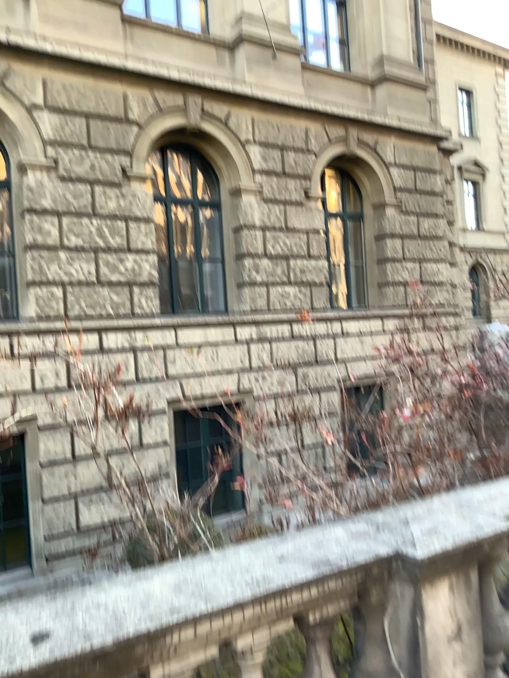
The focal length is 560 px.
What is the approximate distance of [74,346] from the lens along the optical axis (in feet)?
7.69

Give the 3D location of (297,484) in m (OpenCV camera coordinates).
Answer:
(0.18, 0.62, 2.27)

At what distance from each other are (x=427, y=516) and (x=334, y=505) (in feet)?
1.17

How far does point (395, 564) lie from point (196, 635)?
69cm

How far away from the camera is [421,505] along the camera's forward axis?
6.98 ft

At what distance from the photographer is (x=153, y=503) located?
2.29 m

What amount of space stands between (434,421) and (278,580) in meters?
1.63

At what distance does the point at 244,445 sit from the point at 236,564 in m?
0.63

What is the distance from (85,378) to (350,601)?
109 centimetres

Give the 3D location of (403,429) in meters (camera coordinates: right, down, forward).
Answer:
(0.76, 0.49, 2.84)

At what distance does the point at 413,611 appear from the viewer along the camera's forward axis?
1871 millimetres

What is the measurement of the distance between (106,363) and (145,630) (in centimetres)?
136

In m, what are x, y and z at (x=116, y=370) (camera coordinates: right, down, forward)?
(-0.47, 0.14, 1.93)

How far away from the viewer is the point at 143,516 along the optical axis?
89.6 inches

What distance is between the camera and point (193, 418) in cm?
221

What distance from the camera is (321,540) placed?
5.71 ft

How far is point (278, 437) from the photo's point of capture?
2.35 m

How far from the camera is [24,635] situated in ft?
4.00
